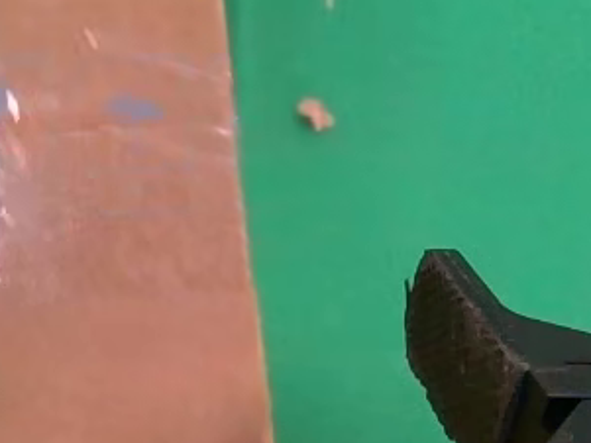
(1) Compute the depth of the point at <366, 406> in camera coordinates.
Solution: 40.0 cm.
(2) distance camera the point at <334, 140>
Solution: 41.8 cm.
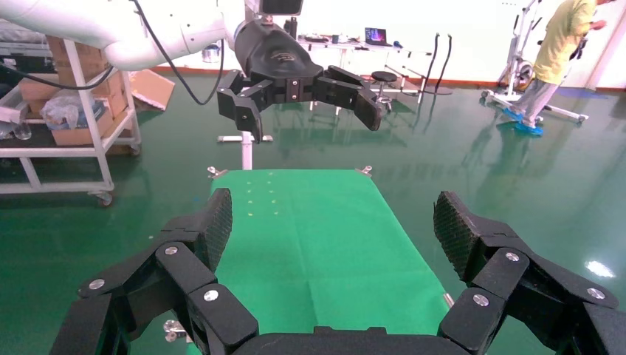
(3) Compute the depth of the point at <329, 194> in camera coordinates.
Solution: 109.9 cm.
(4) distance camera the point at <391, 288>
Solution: 76.7 cm.
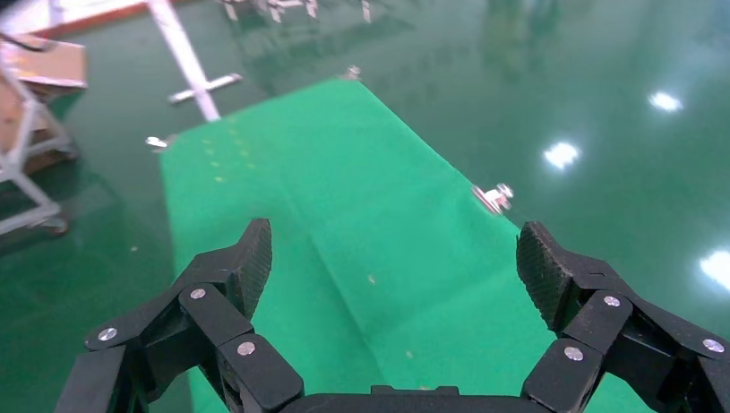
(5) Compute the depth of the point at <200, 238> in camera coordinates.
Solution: 80.8 cm.
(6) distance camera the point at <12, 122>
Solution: 174.5 cm.
